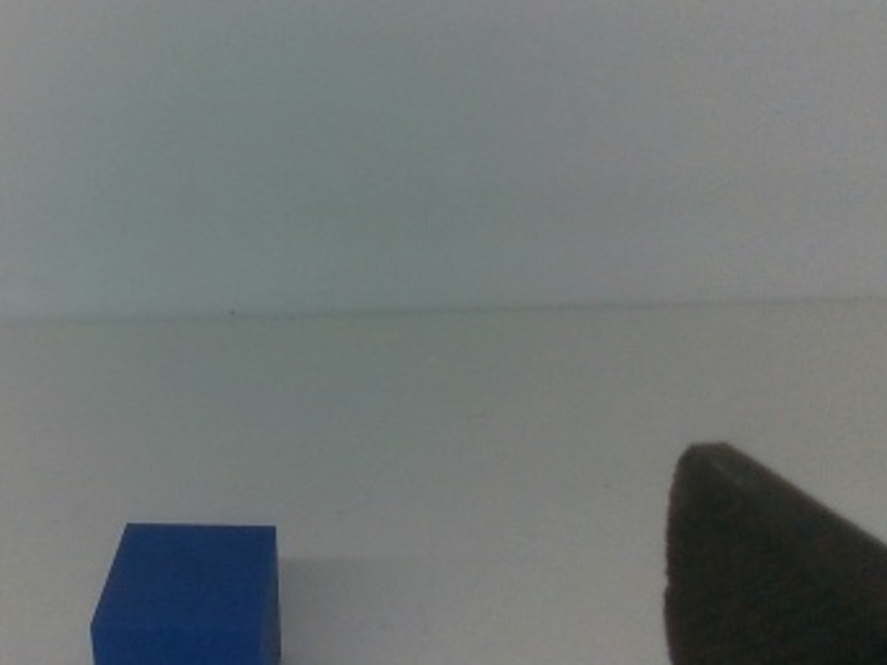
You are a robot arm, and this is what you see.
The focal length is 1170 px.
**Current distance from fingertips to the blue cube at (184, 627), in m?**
0.23

